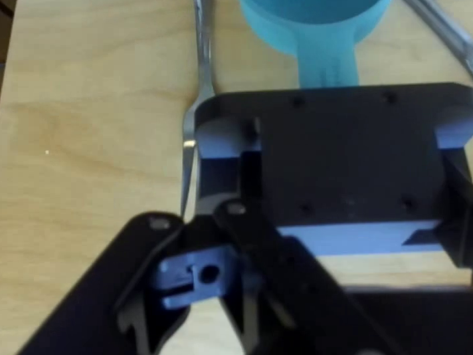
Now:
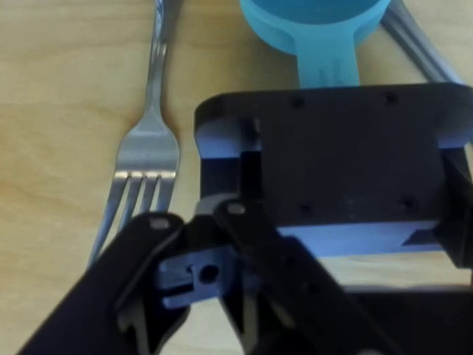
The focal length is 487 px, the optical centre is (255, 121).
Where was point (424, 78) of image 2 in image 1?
[435, 35]
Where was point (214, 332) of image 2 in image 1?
hidden
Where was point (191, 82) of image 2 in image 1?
[235, 61]
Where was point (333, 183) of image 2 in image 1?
moved
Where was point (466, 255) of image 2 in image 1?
on the gripper
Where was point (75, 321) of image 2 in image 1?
on the gripper
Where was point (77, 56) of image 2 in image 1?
[134, 49]
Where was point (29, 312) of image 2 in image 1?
hidden
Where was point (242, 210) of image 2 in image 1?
on the gripper
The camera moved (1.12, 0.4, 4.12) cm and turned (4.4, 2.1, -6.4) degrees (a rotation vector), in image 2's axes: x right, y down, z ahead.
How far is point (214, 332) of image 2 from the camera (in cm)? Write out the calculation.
Same point in image 1: hidden, so can't triangulate
Estimated depth ≈ 17.4 cm
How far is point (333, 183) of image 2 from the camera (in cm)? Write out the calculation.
Same point in image 1: it moved, so can't triangulate
Estimated depth ≈ 14.2 cm
